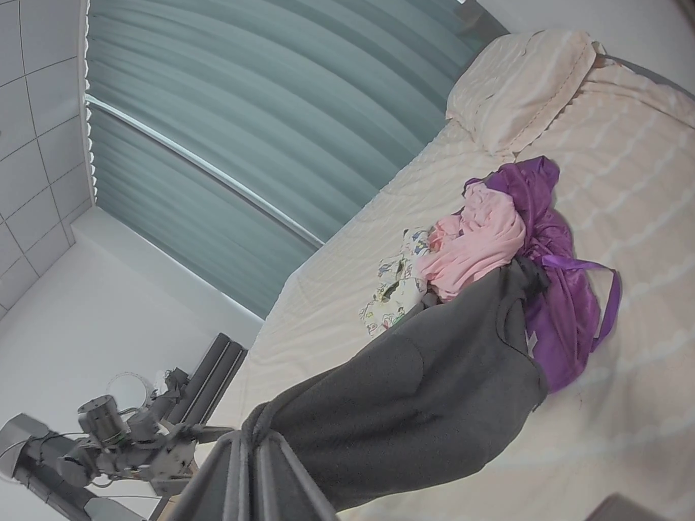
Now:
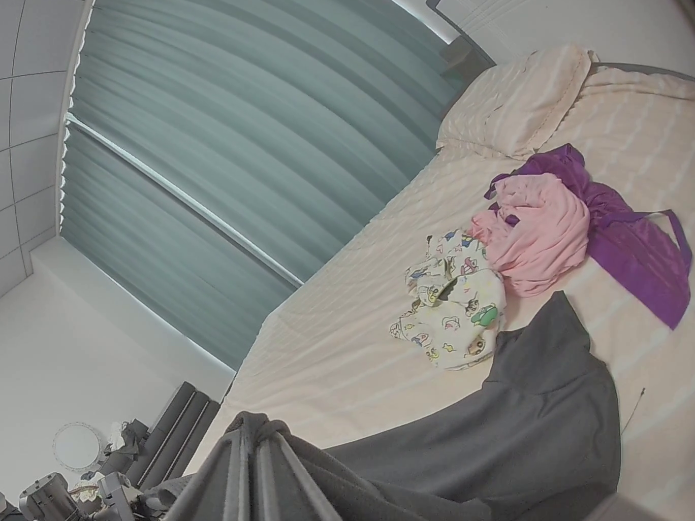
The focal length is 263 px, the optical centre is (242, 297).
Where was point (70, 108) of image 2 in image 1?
[88, 90]
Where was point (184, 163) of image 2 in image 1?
[203, 134]
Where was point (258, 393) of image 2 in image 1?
[271, 350]
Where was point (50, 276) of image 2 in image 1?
[91, 244]
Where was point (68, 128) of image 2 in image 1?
[89, 108]
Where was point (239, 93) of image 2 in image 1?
[247, 64]
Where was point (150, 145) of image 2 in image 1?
[169, 120]
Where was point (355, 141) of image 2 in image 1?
[368, 106]
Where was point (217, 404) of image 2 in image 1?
[247, 352]
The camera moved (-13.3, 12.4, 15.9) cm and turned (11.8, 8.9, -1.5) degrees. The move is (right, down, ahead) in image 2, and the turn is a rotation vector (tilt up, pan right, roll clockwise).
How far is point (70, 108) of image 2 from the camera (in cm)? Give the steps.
Match in image 1: (88, 90)
Lens distortion: too large to triangulate
Depth ≈ 178.2 cm
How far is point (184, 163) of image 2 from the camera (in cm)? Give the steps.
Match in image 1: (203, 134)
Lens distortion: too large to triangulate
Depth ≈ 178.7 cm
